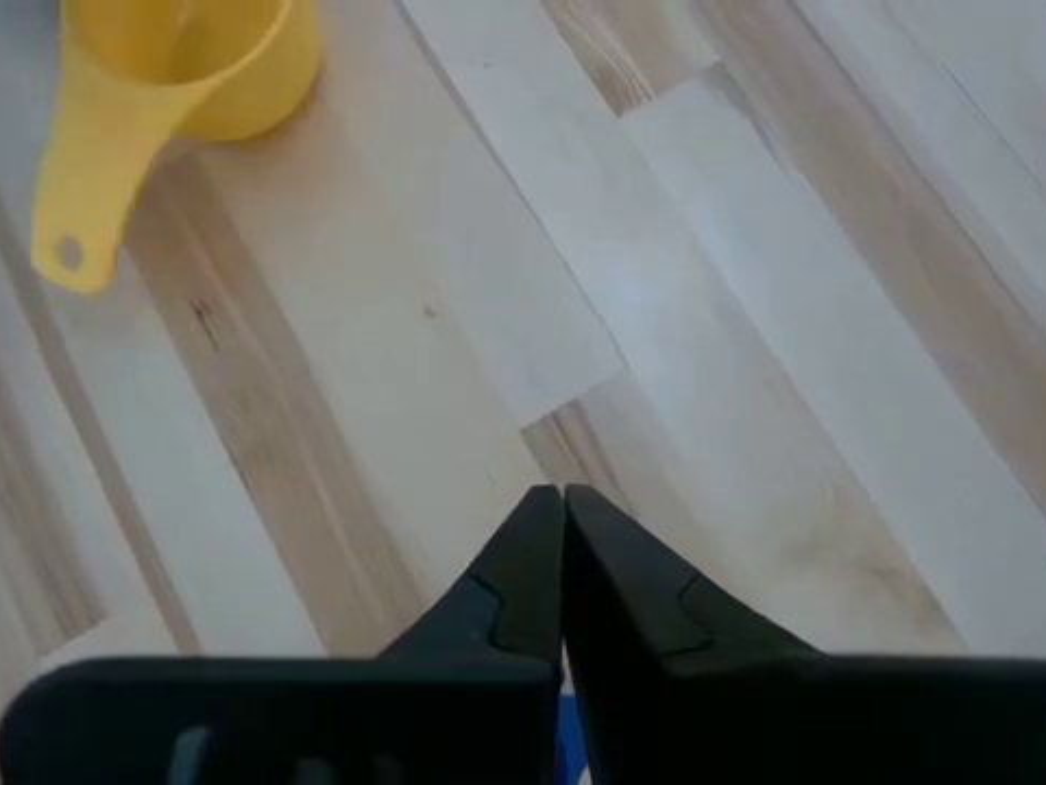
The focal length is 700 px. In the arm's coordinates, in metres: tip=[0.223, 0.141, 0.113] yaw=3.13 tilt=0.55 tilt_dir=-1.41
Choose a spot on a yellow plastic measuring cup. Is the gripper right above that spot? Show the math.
Yellow plastic measuring cup: pixel (131, 105)
Where the gripper would land: (565, 519)
Offset right in the image ≈ -0.131 m
Offset up in the image ≈ 0.123 m
Image right, in the arm's axes = (cos(yaw), sin(yaw)) = (cos(3.13), sin(3.13)) = (-1.000, 0.012)
Image up, in the arm's axes = (-sin(yaw), cos(yaw)) = (-0.012, -1.000)
Move = offset right * image right + offset up * image up = -0.131 * (-1.000, 0.012) + 0.123 * (-0.012, -1.000) = (0.130, -0.125) m
Target = tip + move = (0.223, 0.141) + (0.130, -0.125) = (0.353, 0.016) m
Distance to move = sqrt(0.130^2 + (-0.125)^2) = 0.180 m
Lined up (within 0.02 m)? 0.180 >= 0.02, so no
